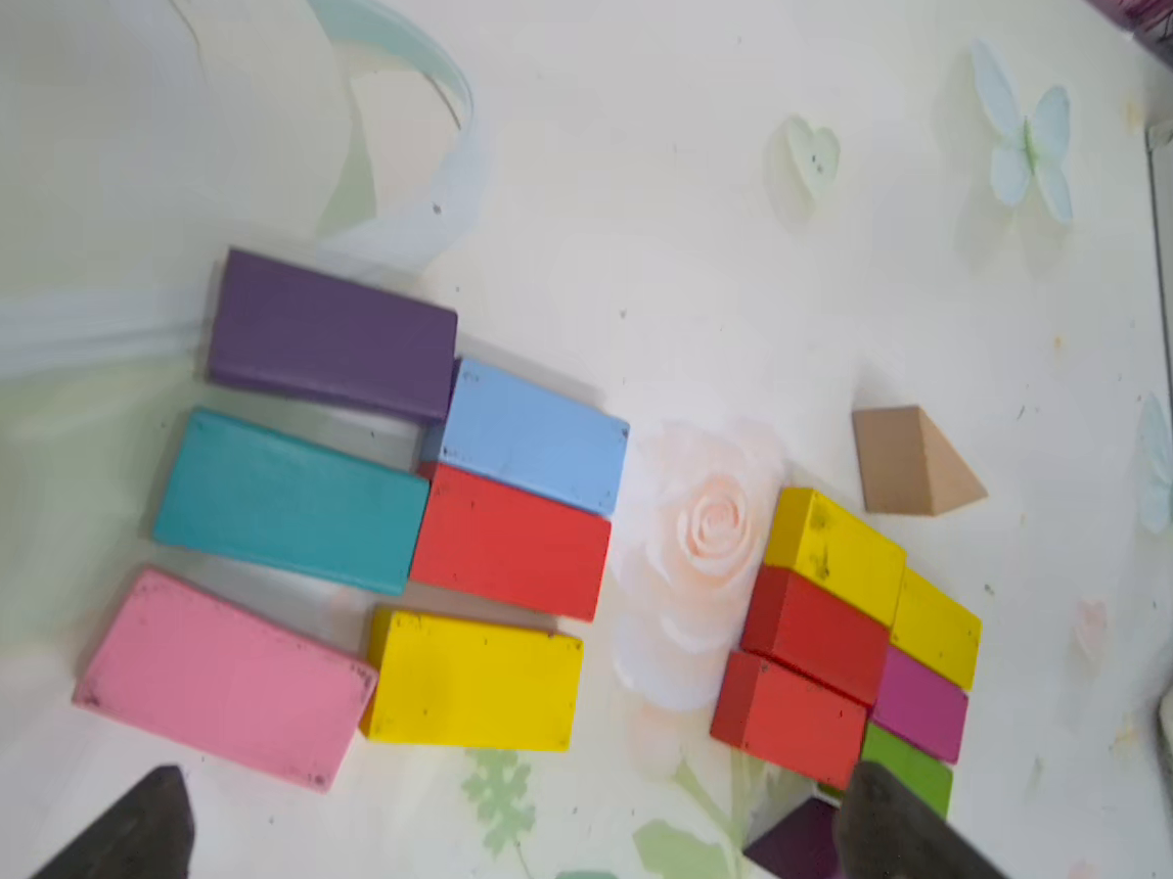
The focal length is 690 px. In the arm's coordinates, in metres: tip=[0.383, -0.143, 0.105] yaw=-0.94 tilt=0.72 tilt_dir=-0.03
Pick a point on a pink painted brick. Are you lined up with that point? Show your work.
Pink painted brick: pixel (200, 675)
Where the gripper would land if it went straight down: (362, 664)
Error right in the image ~ -0.035 m
Error up in the image ~ 0.002 m
Image right, in the arm's axes = (cos(yaw), sin(yaw)) = (cos(-0.94), sin(-0.94)) = (0.590, -0.808)
Image up, in the arm's axes = (-sin(yaw), cos(yaw)) = (0.808, 0.590)
Move = error right * image right + error up * image up = -0.035 * (0.590, -0.808) + 0.002 * (0.808, 0.590) = (-0.019, 0.029) m
Target = tip + move = (0.383, -0.143) + (-0.019, 0.029) = (0.364, -0.114) m
Distance to move = sqrt((-0.019)**2 + 0.029**2) = 0.035 m
Lined up (within 0.02 m)? 0.035 >= 0.02, so no
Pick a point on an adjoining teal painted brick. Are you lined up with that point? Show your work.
Adjoining teal painted brick: pixel (269, 500)
Where the gripper would land if it went straight down: (362, 664)
Error right in the image ~ -0.022 m
Error up in the image ~ 0.039 m
Image right, in the arm's axes = (cos(yaw), sin(yaw)) = (cos(-0.94), sin(-0.94)) = (0.590, -0.808)
Image up, in the arm's axes = (-sin(yaw), cos(yaw)) = (0.808, 0.590)
Move = error right * image right + error up * image up = -0.022 * (0.590, -0.808) + 0.039 * (0.808, 0.590) = (0.019, 0.041) m
Target = tip + move = (0.383, -0.143) + (0.019, 0.041) = (0.402, -0.102) m
Distance to move = sqrt(0.019**2 + 0.041**2) = 0.045 m
Lined up (within 0.02 m)? 0.045 >= 0.02, so no
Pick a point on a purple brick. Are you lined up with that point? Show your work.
Purple brick: pixel (323, 338)
Where the gripper would land if it went straight down: (362, 664)
Error right in the image ~ -0.010 m
Error up in the image ~ 0.076 m
Image right, in the arm's axes = (cos(yaw), sin(yaw)) = (cos(-0.94), sin(-0.94)) = (0.590, -0.808)
Image up, in the arm's axes = (-sin(yaw), cos(yaw)) = (0.808, 0.590)
Move = error right * image right + error up * image up = -0.010 * (0.590, -0.808) + 0.076 * (0.808, 0.590) = (0.056, 0.053) m
Target = tip + move = (0.383, -0.143) + (0.056, 0.053) = (0.439, -0.090) m
Distance to move = sqrt(0.056**2 + 0.053**2) = 0.077 m
Lined up (within 0.02 m)? 0.077 >= 0.02, so no
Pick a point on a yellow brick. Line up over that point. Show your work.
Yellow brick: pixel (480, 683)
Where the gripper would land if it went straight down: (362, 664)
Error right in the image ~ 0.032 m
Error up in the image ~ -0.009 m
Image right, in the arm's axes = (cos(yaw), sin(yaw)) = (cos(-0.94), sin(-0.94)) = (0.590, -0.808)
Image up, in the arm's axes = (-sin(yaw), cos(yaw)) = (0.808, 0.590)
Move = error right * image right + error up * image up = 0.032 * (0.590, -0.808) + (-0.009) * (0.808, 0.590) = (0.012, -0.031) m
Target = tip + move = (0.383, -0.143) + (0.012, -0.031) = (0.395, -0.174) m
Distance to move = sqrt(0.012**2 + (-0.031)**2) = 0.033 m
Lined up before the move (within 0.02 m)? 0.033 >= 0.02, so no
